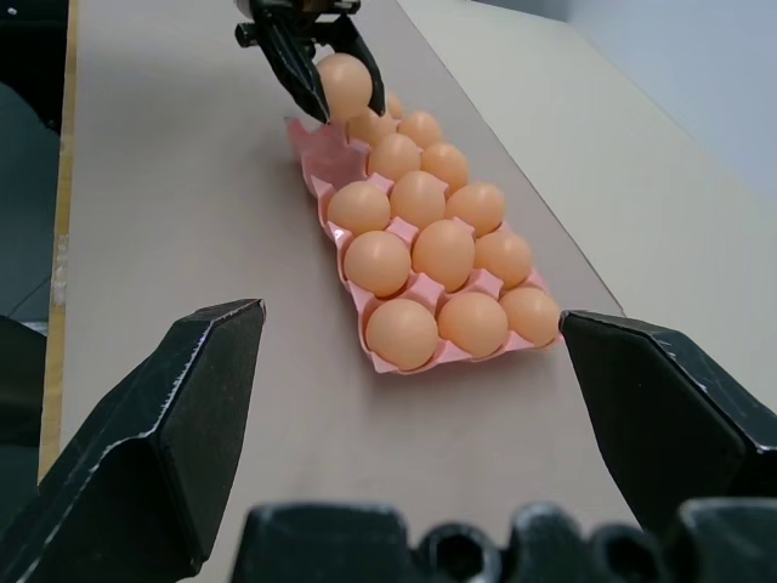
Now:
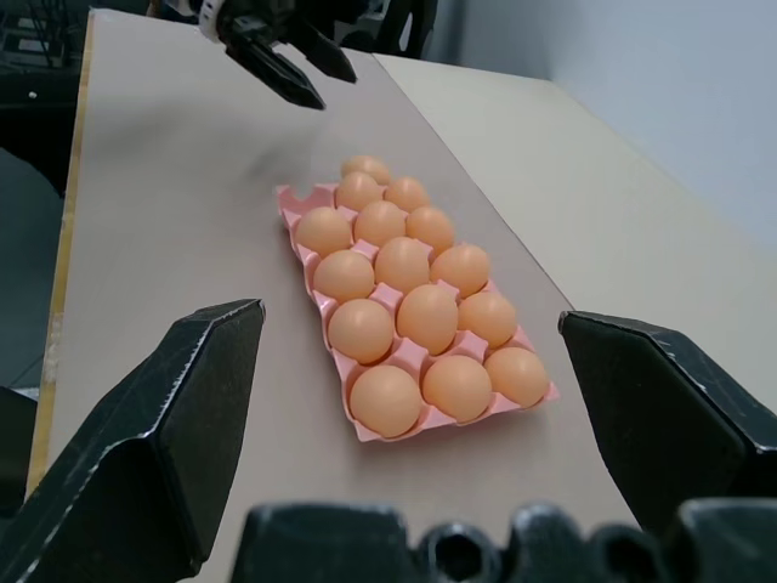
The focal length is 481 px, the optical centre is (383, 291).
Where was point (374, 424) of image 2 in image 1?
[391, 356]
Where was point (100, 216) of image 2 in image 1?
[101, 139]
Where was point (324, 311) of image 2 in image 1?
[340, 242]
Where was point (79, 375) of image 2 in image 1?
[88, 299]
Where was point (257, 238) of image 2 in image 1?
[266, 169]
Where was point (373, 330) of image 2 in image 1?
[389, 264]
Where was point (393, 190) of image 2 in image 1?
[407, 124]
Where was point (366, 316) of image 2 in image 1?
[382, 248]
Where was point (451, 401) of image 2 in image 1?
[466, 337]
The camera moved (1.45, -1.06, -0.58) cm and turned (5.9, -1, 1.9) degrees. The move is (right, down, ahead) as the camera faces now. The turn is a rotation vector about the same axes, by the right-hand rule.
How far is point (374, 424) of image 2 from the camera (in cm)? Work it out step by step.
Match in image 1: (391, 356)
Lens distortion: small
Without the rotation = (391, 356) rotated by (-5.9, 1, -1.9) degrees = (403, 407)
Disparity in x = 403 - 374 = 29 px
Pixels from centre = 403 - 383 = 20 px
Depth = (focal length · move right - pixels from centre · move ahead) / disparity = (481 · 1.45 - 20 · (-0.58)) / 29 = (697.45 - (-11.6)) / 29 = 709.05 / 29 = 24.4 cm
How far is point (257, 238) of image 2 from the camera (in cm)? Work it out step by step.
Match in image 1: (266, 169)
Lens distortion: small
Without the rotation = (266, 169) rotated by (-5.9, 1, -1.9) degrees = (274, 225)
Disparity in x = 274 - 257 = 17 px
Pixels from centre = 274 - 383 = -109 px
Depth = (focal length · move right - pixels from centre · move ahead) / disparity = (481 · 1.45 - (-109) · (-0.58)) / 17 = (697.45 - 63.22) / 17 = 634.23 / 17 = 37.3 cm
